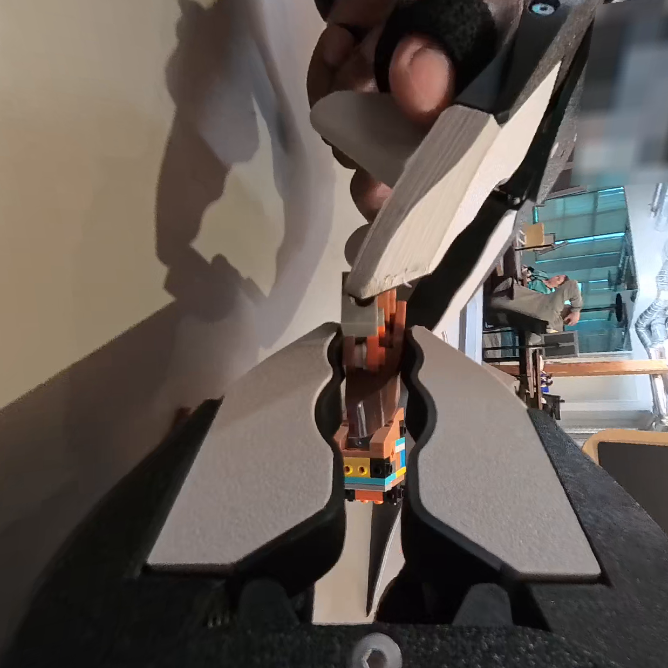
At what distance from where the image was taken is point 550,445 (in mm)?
80

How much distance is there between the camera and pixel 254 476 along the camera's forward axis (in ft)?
0.256

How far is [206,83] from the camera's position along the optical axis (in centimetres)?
16.7

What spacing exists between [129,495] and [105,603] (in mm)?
18

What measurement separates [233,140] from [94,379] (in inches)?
4.22

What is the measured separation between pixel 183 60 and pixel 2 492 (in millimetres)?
141

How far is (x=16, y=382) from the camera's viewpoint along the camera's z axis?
103 millimetres

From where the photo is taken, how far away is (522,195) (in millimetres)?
173

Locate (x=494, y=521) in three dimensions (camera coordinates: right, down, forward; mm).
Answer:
(26, 30, 67)

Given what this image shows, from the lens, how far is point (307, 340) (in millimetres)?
119

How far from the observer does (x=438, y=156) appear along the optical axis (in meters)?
0.110

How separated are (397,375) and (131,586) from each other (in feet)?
0.271

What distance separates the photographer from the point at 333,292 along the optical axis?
9.61 inches

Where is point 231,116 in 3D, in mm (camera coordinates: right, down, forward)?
(-38, -84, 178)

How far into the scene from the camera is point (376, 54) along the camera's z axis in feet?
0.453

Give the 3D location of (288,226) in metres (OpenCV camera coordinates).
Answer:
(-0.019, -0.050, 0.209)
